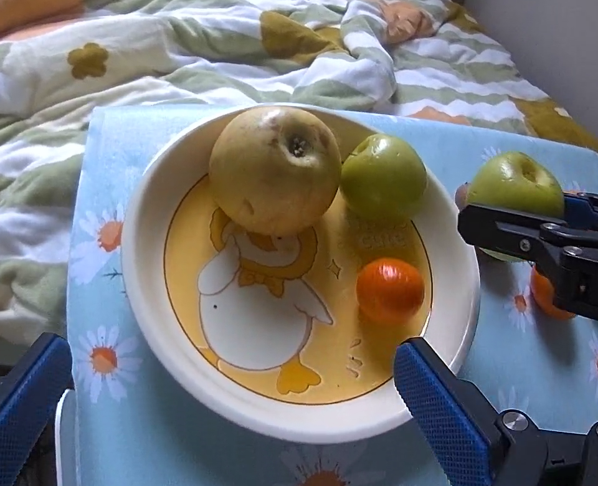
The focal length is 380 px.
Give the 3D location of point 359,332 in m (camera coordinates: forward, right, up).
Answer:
(0.206, 0.034, -0.049)

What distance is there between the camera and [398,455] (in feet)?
0.605

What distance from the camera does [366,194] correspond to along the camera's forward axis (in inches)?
8.34

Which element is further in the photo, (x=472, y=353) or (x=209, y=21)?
(x=209, y=21)

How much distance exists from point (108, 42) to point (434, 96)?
0.596 m

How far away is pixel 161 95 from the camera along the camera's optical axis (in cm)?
48.9

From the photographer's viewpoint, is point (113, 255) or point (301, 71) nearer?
point (113, 255)

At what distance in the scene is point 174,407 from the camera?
0.549 feet

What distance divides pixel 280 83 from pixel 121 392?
537 mm

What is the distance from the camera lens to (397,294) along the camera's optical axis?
0.610 ft

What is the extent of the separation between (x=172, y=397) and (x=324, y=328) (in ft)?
0.283

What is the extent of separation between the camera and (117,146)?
9.08 inches

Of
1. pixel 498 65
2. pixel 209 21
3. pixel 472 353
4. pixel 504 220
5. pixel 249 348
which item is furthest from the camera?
pixel 498 65

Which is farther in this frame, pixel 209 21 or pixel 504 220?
pixel 209 21

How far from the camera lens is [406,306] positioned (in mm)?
187

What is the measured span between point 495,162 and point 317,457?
167 millimetres

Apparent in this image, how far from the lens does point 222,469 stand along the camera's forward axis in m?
0.159

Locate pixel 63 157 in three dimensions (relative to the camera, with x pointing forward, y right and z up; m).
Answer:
(0.391, -0.279, 0.103)

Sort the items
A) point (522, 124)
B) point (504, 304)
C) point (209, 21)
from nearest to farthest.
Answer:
point (504, 304), point (209, 21), point (522, 124)

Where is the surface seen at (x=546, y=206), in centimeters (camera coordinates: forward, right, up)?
(14.8, 11.4, 1.5)

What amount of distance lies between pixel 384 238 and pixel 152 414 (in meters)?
0.168

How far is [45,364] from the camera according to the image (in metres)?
0.083

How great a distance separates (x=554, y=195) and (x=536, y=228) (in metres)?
0.032
